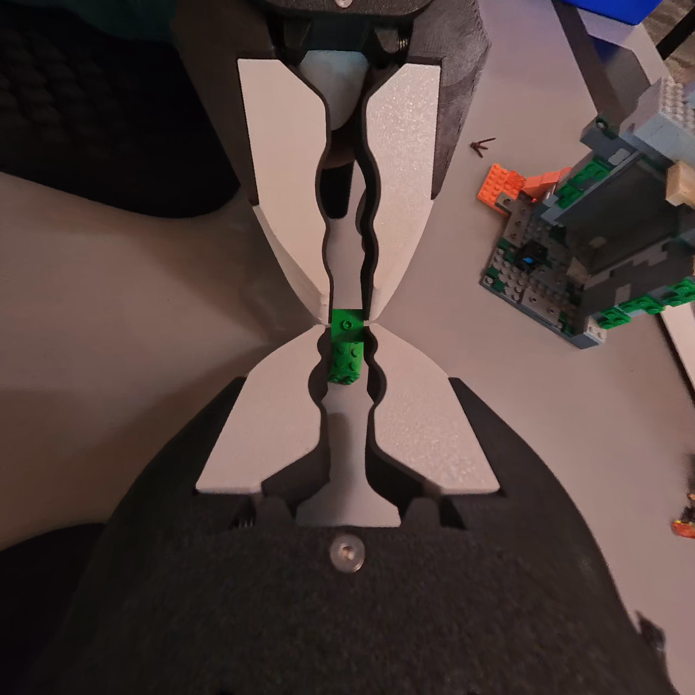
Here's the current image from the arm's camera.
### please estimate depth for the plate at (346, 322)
Depth: 14 centimeters.

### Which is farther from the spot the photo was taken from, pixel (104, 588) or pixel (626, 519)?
Farther: pixel (626, 519)

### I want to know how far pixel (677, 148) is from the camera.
Pixel (677, 148) sits about 17 centimeters away.

